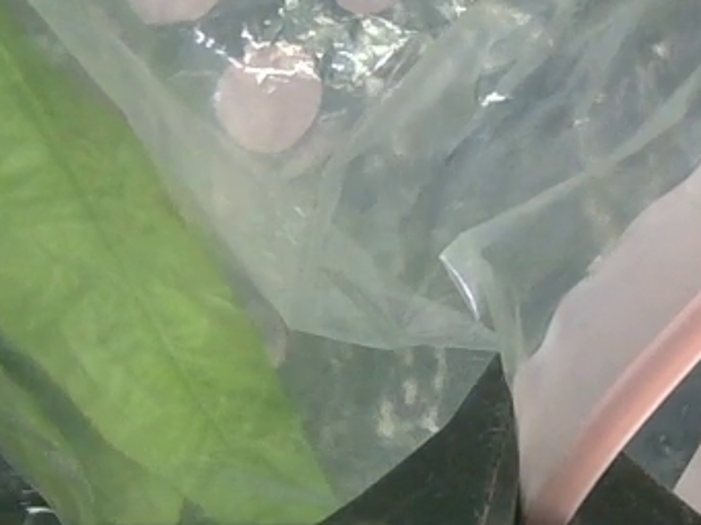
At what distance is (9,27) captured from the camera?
303mm

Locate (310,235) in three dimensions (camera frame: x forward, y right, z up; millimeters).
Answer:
(298, -12, 9)

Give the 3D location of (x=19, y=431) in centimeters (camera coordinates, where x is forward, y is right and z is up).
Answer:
(34.5, -11.4, -6.0)

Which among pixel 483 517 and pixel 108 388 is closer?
pixel 483 517

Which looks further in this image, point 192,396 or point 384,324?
point 192,396

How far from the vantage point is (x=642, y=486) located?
0.084m

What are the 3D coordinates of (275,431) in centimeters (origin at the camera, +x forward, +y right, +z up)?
(30.6, -2.3, -5.6)

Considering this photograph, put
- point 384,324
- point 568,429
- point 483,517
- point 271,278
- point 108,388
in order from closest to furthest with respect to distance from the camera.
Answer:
point 483,517 < point 568,429 < point 384,324 < point 271,278 < point 108,388

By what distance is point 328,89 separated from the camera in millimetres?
317

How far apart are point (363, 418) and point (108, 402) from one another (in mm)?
91

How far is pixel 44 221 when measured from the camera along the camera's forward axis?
315 millimetres

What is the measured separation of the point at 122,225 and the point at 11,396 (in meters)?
0.072

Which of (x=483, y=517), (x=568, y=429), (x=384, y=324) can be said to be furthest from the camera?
(x=384, y=324)

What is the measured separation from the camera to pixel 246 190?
1.024 ft

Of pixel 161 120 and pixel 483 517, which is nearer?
pixel 483 517

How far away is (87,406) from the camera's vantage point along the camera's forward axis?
0.326 m

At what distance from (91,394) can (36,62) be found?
10.9 cm

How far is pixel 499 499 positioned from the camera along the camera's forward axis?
0.084 metres

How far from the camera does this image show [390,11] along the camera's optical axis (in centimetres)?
33.5

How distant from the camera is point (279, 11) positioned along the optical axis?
1.062ft

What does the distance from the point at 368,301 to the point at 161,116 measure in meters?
0.097

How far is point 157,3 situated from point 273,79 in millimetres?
44

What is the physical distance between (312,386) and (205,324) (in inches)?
1.74
